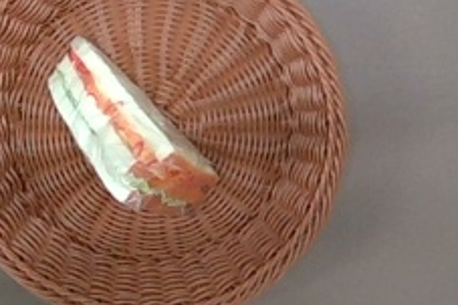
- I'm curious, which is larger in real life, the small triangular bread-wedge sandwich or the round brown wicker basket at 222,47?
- the round brown wicker basket
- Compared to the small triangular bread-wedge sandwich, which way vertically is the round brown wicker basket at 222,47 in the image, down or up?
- up
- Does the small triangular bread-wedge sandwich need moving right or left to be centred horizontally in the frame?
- right
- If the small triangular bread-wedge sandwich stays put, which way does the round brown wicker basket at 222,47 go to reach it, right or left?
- left
